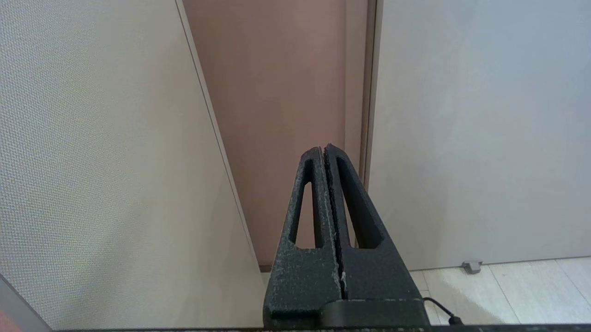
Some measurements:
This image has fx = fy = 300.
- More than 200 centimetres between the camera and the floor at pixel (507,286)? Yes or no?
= no
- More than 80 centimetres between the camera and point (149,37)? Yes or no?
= no
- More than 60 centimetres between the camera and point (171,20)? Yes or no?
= no
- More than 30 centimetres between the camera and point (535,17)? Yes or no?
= yes
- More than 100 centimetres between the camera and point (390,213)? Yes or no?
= no
